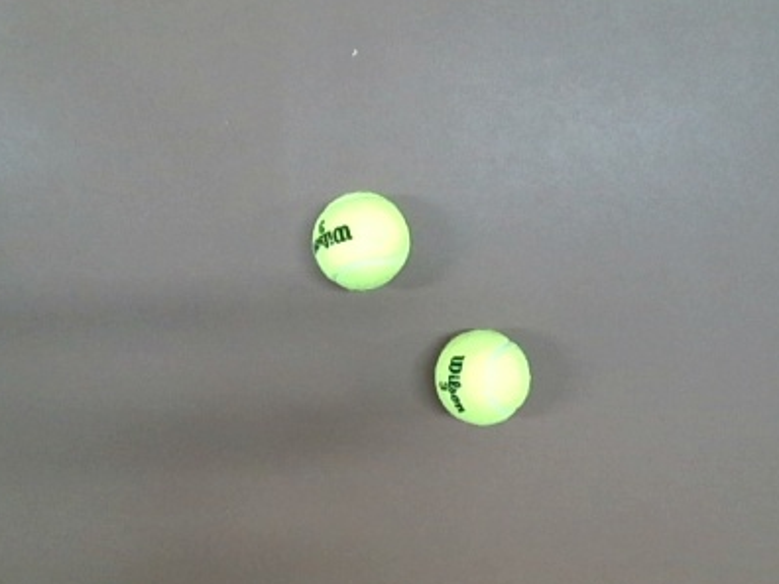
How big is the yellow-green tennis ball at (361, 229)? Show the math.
Real size: about 6.5 cm
Edges: (361, 193), (361, 290)
Size in the image = 290 - 193 = 97 px
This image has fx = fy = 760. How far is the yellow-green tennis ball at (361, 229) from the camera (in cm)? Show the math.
Depth = focal length * real size / size in the image = 760 * 6.5 / 97 = 50.9 cm
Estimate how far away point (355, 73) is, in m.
0.550
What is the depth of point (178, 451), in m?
0.601
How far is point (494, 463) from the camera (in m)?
0.596
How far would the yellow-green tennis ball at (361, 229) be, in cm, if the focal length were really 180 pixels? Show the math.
Depth = focal length * real size / size in the image = 180 * 6.5 / 97 = 12.1 cm
